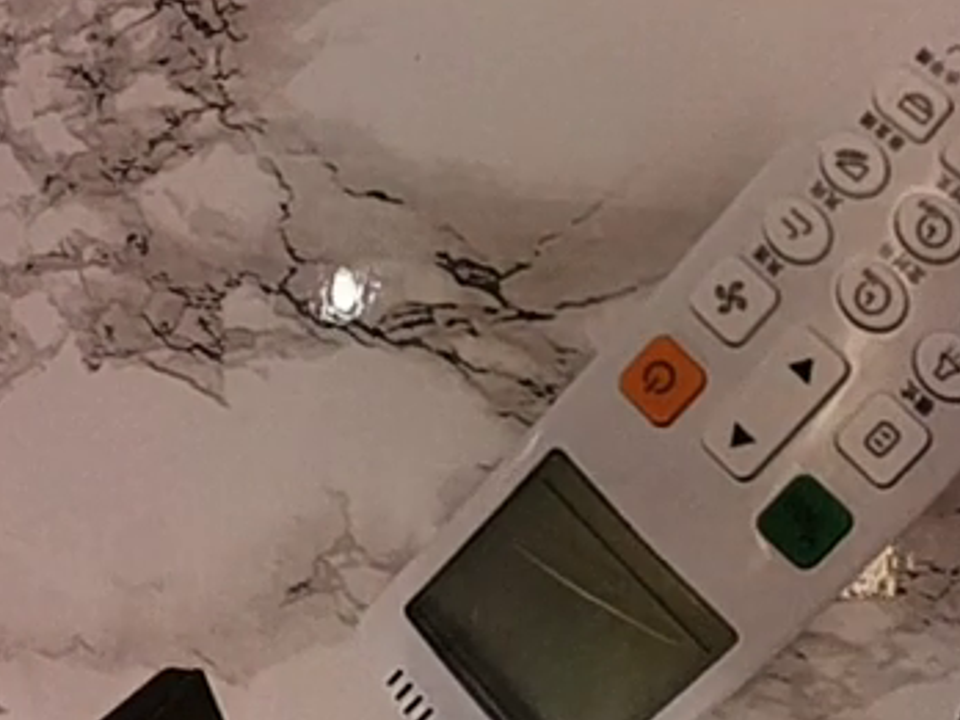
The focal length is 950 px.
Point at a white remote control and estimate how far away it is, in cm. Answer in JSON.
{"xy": [906, 271], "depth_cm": 11.5}
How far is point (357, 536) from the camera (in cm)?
16.3
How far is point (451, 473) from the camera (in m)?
0.16
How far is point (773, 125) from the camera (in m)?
0.15
